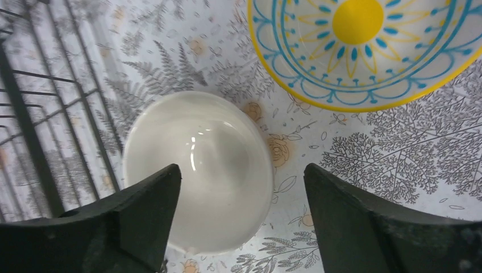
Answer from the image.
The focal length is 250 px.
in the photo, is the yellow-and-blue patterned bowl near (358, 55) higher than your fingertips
Yes.
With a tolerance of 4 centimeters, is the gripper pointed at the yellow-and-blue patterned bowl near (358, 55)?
No.
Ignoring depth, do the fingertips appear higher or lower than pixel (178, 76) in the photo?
Lower.
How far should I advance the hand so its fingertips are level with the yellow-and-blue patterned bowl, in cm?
6.7
